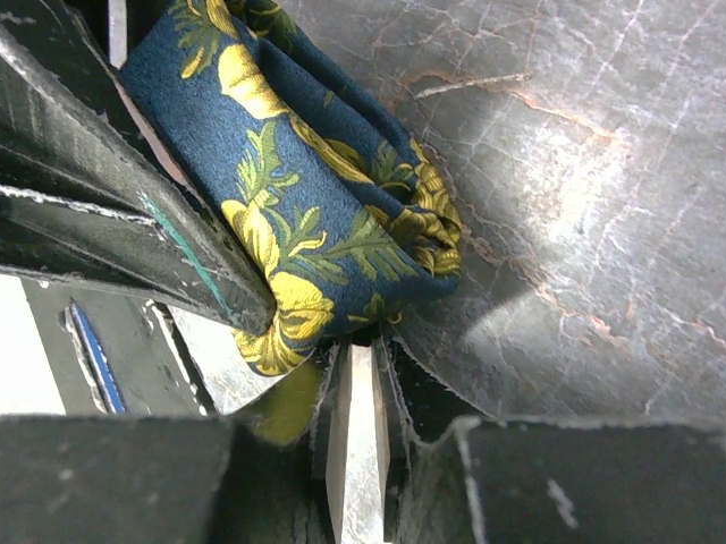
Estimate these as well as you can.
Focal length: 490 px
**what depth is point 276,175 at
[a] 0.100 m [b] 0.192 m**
a

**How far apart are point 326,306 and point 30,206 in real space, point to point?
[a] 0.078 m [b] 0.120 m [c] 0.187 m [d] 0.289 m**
a

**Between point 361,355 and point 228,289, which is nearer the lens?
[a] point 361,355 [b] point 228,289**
b

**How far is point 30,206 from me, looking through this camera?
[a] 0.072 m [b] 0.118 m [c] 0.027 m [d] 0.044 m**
b

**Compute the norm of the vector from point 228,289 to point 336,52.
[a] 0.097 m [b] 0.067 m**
a

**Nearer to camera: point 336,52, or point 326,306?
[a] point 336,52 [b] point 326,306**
b

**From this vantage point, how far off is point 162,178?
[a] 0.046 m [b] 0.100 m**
b

